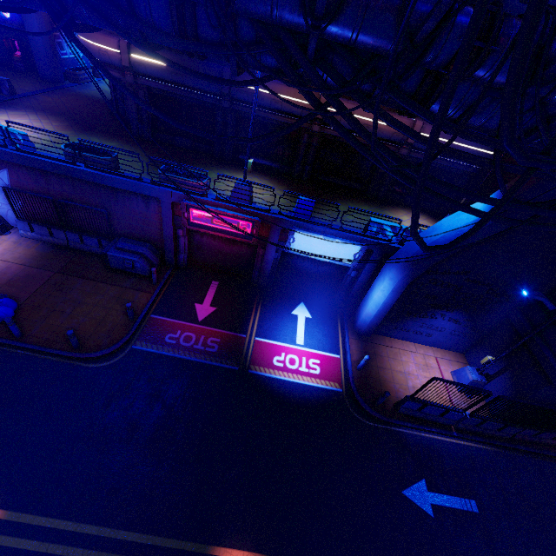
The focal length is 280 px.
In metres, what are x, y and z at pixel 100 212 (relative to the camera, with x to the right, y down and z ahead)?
(-9.09, -3.35, 14.22)

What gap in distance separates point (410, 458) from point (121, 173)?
57.4ft

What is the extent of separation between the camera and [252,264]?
16.2m

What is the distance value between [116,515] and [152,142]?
17.8 m

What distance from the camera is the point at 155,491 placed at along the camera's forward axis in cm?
875

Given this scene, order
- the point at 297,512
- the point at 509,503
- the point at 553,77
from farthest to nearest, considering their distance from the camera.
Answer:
the point at 509,503 → the point at 297,512 → the point at 553,77

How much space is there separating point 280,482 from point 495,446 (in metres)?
9.82

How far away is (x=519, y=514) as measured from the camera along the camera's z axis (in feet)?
34.2

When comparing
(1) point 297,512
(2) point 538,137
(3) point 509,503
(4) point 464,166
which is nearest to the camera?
(2) point 538,137

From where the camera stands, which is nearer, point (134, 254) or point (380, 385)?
point (380, 385)

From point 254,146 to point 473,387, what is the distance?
54.4ft

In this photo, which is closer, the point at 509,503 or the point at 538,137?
the point at 538,137

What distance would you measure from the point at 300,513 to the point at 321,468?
1556mm

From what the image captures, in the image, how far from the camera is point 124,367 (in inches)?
447

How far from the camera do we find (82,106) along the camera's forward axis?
18906 millimetres

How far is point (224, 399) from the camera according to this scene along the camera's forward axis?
1125 centimetres

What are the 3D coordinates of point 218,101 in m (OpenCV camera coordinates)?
(-3.20, -9.51, 14.96)

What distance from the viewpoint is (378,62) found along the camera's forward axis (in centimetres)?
538

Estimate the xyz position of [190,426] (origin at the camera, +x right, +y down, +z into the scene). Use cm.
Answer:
(-323, 548, 1029)

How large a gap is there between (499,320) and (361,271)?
6.89 meters

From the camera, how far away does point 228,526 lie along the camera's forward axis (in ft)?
28.0

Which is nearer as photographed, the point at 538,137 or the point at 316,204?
the point at 538,137

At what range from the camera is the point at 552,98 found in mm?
4820
